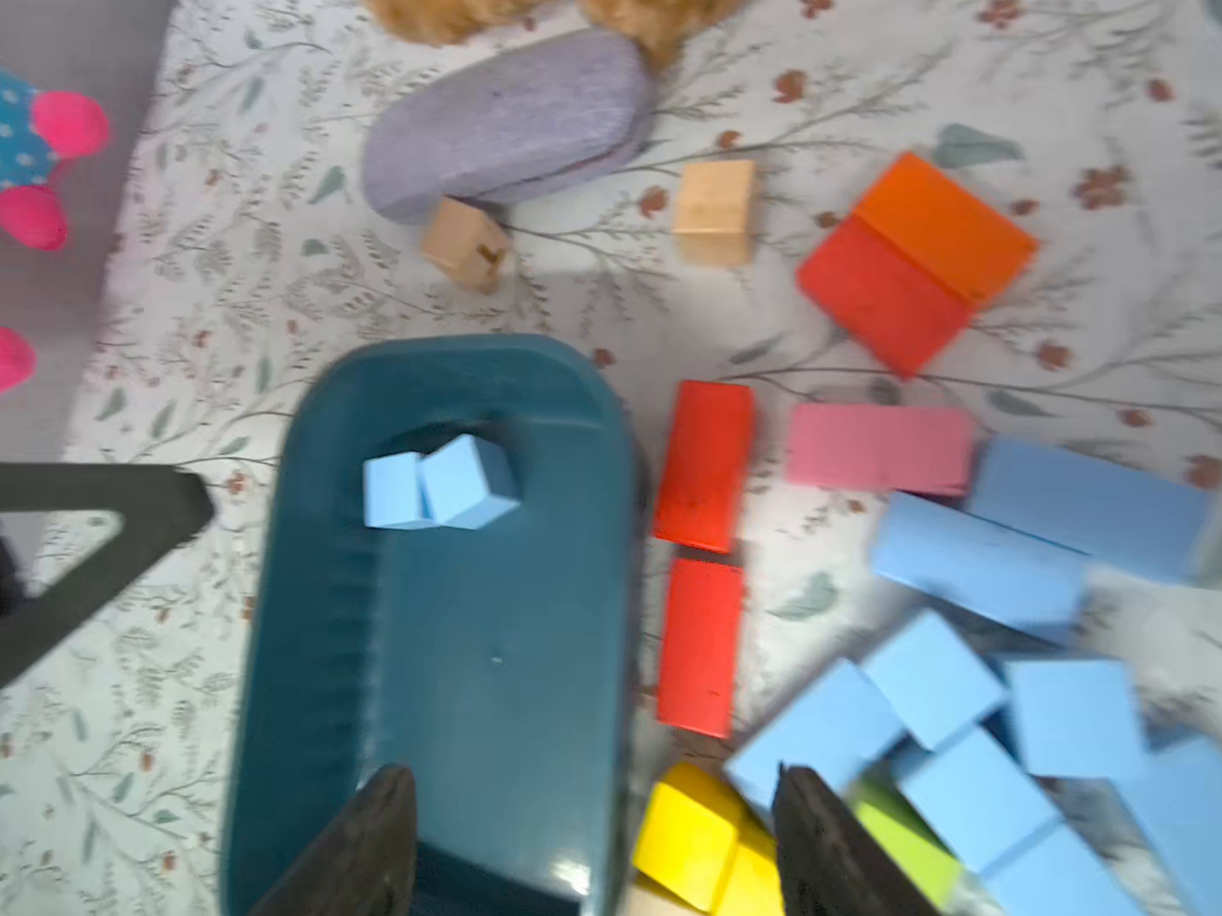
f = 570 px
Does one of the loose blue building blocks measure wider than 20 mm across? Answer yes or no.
yes

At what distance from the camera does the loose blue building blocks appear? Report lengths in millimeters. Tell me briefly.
Close to 185 mm.

